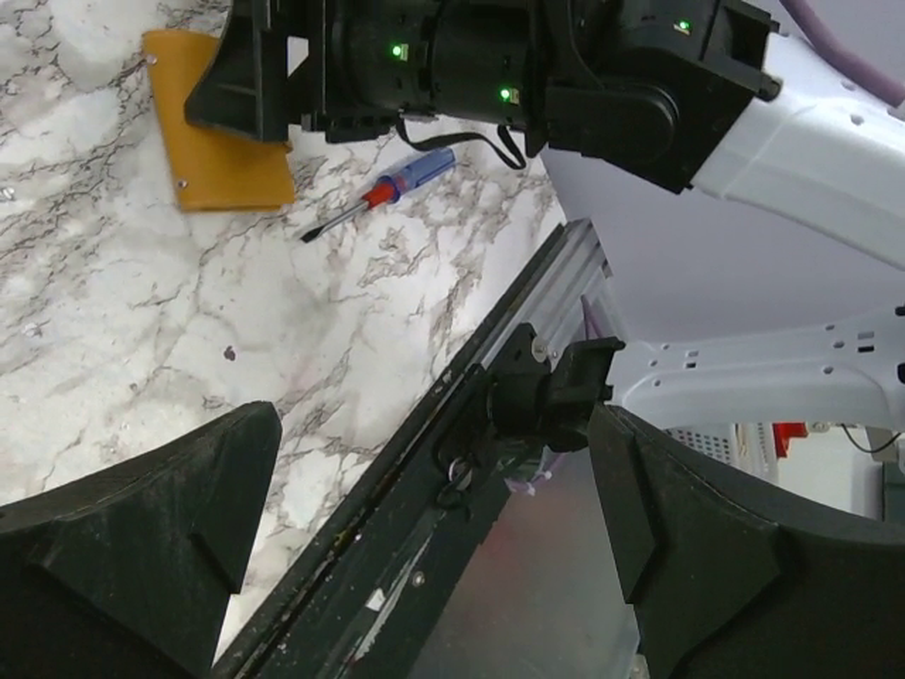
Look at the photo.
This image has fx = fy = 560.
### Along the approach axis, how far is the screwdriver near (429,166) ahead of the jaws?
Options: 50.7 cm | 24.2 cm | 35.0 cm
35.0 cm

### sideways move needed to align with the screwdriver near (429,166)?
left: 1.7 cm

